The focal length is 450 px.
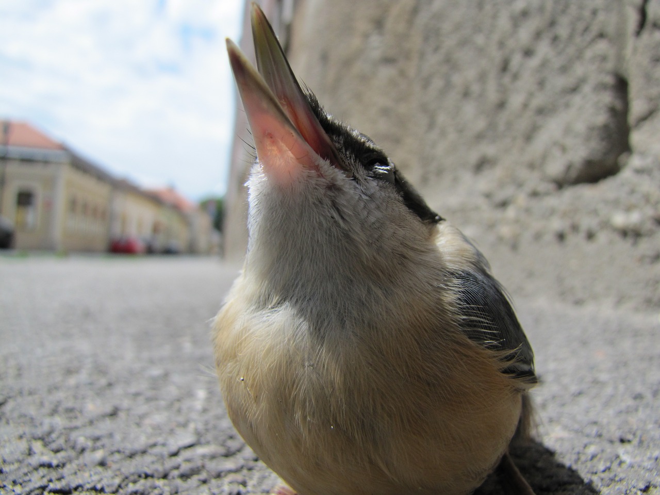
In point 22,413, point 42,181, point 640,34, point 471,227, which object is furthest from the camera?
point 42,181

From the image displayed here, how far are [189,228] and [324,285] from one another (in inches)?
2688

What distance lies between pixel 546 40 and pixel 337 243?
354cm

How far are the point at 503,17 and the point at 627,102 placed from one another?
55.7 inches

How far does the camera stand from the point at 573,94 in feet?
11.8

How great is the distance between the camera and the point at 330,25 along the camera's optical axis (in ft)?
21.1

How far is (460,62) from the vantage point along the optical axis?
4.50m

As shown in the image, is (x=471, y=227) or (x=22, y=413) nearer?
(x=22, y=413)

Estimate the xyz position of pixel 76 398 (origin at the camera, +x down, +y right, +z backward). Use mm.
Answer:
(733, -1232, -2164)

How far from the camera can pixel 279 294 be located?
4.17 ft

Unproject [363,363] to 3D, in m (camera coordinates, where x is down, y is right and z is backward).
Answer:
(0.28, 0.08, -1.08)

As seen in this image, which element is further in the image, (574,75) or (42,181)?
(42,181)

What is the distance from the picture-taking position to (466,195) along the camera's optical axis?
4477 millimetres

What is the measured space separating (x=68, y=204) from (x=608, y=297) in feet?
106

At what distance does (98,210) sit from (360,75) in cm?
3337

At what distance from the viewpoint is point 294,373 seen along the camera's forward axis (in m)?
1.11

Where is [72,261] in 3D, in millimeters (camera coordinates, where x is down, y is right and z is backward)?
(508, -9570, -16547)

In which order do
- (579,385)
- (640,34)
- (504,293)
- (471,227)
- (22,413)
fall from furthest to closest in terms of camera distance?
1. (471,227)
2. (640,34)
3. (579,385)
4. (22,413)
5. (504,293)

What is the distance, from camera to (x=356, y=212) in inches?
50.6

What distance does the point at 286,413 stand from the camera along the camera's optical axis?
1081mm

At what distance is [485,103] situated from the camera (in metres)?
4.29

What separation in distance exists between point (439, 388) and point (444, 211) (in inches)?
147

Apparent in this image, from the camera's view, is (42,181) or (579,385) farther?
(42,181)
